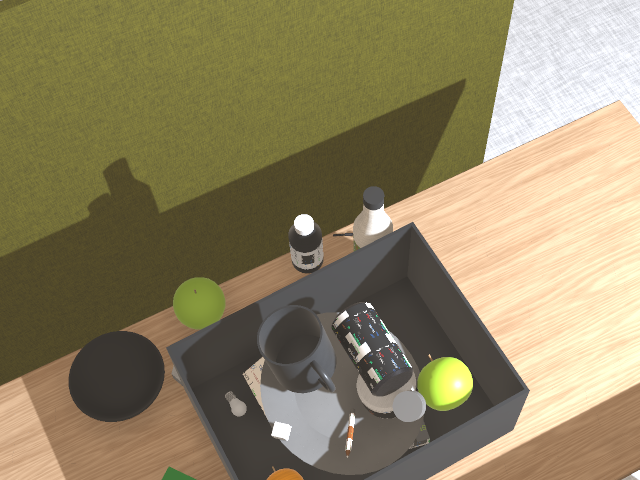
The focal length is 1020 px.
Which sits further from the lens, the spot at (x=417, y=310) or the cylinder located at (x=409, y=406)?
the spot at (x=417, y=310)

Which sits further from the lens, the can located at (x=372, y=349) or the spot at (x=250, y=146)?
the spot at (x=250, y=146)

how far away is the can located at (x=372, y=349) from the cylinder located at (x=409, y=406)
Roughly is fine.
about 9cm

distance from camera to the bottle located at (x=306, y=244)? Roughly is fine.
about 157cm

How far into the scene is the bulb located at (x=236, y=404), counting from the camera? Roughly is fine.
about 152cm

